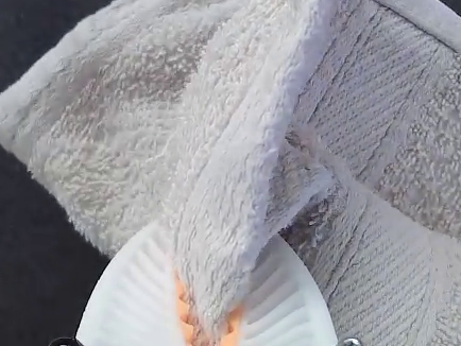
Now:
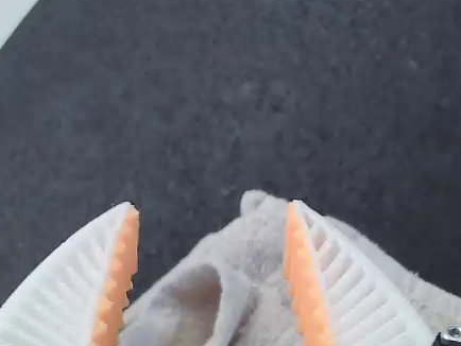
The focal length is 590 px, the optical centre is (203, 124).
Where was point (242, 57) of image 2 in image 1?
out of view
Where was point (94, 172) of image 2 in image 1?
out of view
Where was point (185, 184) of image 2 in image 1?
out of view
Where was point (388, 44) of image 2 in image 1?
out of view
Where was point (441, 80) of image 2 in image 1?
out of view
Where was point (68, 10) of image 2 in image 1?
out of view
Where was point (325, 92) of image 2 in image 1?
out of view
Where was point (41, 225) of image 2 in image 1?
out of view
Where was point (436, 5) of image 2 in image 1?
out of view
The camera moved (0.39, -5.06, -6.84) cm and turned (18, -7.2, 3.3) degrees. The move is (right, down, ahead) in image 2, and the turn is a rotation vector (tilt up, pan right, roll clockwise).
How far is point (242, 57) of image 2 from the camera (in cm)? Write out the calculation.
Match in image 1: out of view, so can't triangulate
Depth ≈ 35.3 cm
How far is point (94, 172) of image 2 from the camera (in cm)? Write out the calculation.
Match in image 1: out of view, so can't triangulate
Depth ≈ 36.6 cm
